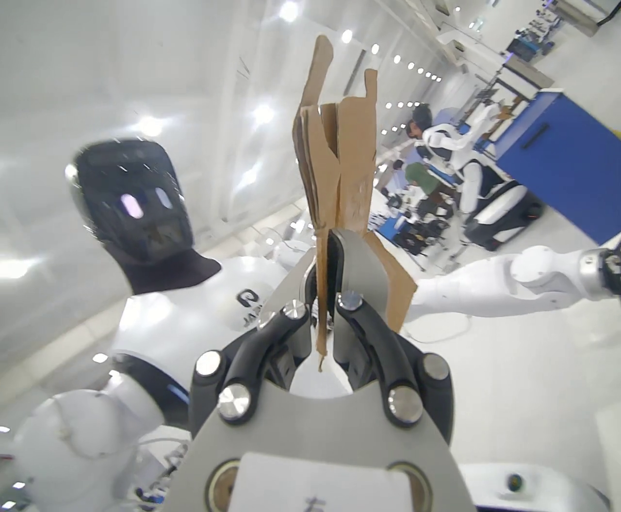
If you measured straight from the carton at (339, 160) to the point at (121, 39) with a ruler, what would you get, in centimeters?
468.0 cm

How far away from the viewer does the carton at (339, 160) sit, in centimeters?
11.2 cm

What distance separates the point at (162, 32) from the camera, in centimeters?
305.5 cm

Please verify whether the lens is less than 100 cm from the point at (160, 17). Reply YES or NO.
NO

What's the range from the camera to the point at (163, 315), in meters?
0.337 m

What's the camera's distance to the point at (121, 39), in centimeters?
281.1 cm

